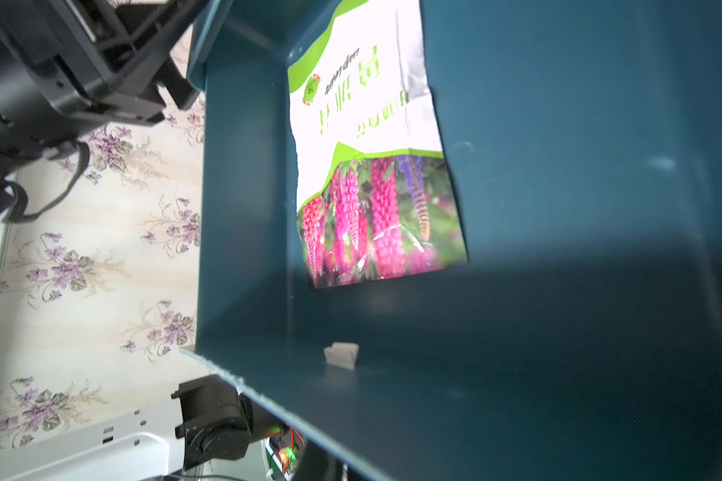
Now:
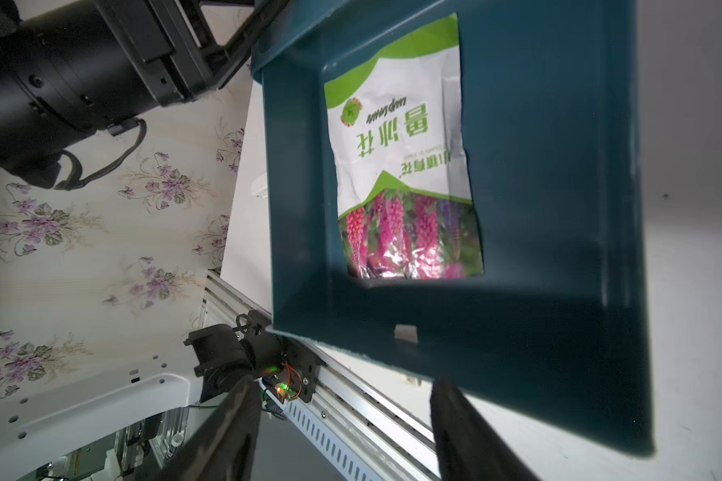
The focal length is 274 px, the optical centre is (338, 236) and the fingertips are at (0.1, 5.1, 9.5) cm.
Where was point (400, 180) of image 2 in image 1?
[353, 146]
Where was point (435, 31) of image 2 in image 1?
out of view
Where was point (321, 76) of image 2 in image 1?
[287, 66]
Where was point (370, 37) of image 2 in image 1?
[329, 3]
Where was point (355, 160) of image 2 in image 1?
[314, 142]
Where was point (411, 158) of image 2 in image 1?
[365, 116]
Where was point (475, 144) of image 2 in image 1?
[443, 77]
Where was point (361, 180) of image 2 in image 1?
[318, 162]
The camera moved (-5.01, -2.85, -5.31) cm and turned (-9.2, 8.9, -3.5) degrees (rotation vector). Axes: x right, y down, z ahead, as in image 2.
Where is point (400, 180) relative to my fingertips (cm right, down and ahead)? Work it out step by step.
In image 1: (353, 146)
Lens distortion: small
Without the rotation = (353, 146) rotated by (9.2, -8.9, 3.5) degrees = (317, 94)
Disparity in y = 94 − 180 = -86 px
Pixels from centre = 94 − 236 = -142 px
Depth = (focal length × move down − pixels from centre × move ahead) / disparity = (274 × (-2.85) − (-142) × (-5.31)) / (-86) = (-780.9 − 754.02) / (-86) = -1534.92 / (-86) = 17.8 cm
Right of the camera ≈ 4.0 cm
Down from the camera ≈ -3.4 cm
From the fingertips = (right, down, depth) − fingertips = (4.0, -3.4, 17.8) − (0.1, 5.1, 9.5) = (3.9, -8.5, 8.3) cm
Between the fingers? no
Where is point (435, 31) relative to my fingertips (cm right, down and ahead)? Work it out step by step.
In image 1: out of view, so can't triangulate
Depth ≈ 16.6 cm
Right of the camera ≈ 5.9 cm
Down from the camera ≈ -11.6 cm
From the fingertips = (right, down, depth) − fingertips = (5.9, -11.6, 16.6) − (0.1, 5.1, 9.5) = (5.8, -16.7, 7.1) cm
Between the fingers? no
